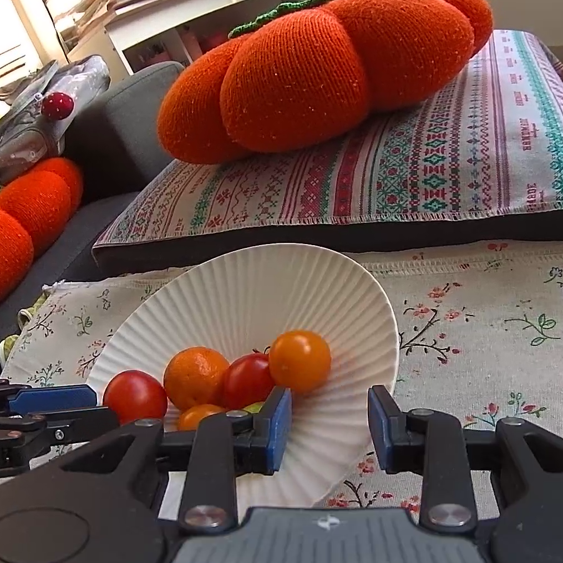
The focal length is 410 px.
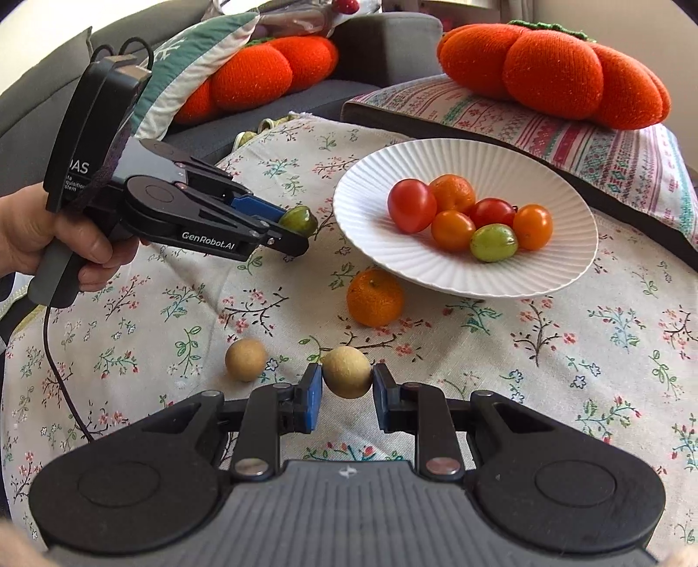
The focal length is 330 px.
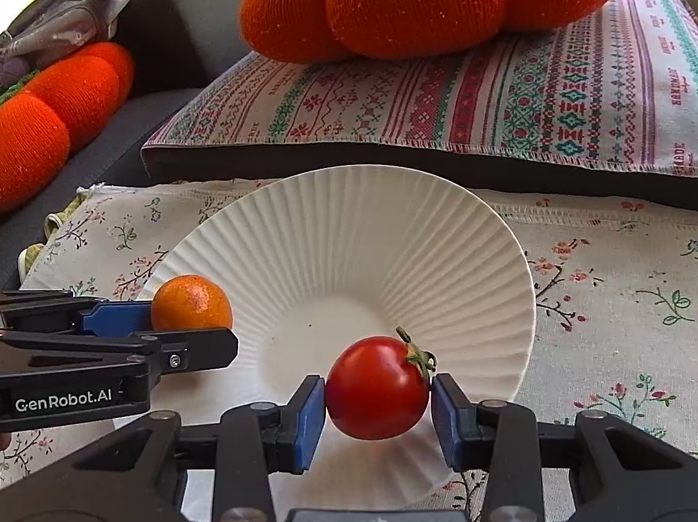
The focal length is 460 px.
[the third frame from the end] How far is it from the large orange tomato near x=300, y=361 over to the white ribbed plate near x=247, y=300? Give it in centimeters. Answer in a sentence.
The white ribbed plate near x=247, y=300 lies at a distance from the large orange tomato near x=300, y=361 of about 9.3 centimeters.
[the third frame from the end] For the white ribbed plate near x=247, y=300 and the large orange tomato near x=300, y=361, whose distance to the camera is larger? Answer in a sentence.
Of the white ribbed plate near x=247, y=300 and the large orange tomato near x=300, y=361, the camera is farther from the white ribbed plate.
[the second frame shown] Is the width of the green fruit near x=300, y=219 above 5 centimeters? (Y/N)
N.
